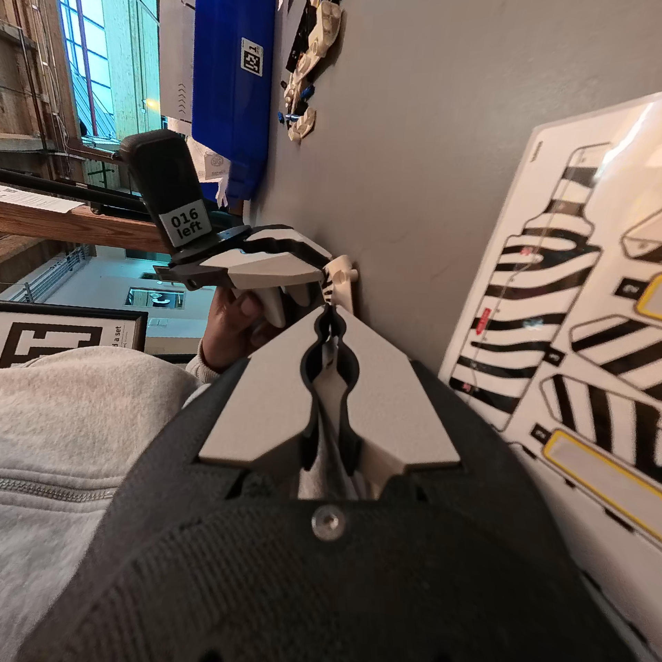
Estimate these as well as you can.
depth reading for the spot at [54, 524]: 17.7 centimeters
measured depth of the spot at [80, 2]: 415.1 centimeters
viewer distance to the spot at [425, 457]: 6.5 centimeters
